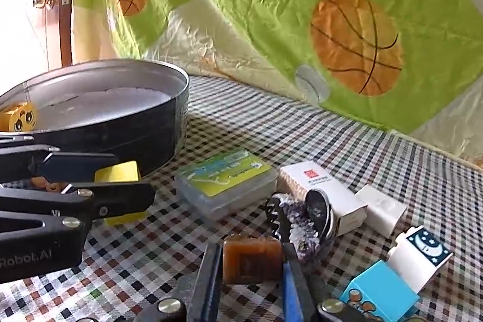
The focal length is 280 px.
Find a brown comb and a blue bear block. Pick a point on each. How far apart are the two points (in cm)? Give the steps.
Brown comb: pixel (252, 264), depth ~ 11.3 cm
Blue bear block: pixel (380, 294), depth ~ 14.1 cm
Offset across the image ~ 8.1 cm
Depth offset = 14.1 - 11.3 = 2.8 cm
Total distance = sqrt(offset across the image**2 + depth offset**2) = sqrt(8.1**2 + 2.8**2) = 8.6 cm
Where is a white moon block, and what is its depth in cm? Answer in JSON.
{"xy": [422, 255], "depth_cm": 16.9}
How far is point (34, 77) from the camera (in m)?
0.31
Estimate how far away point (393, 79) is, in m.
0.37
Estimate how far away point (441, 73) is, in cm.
32.3
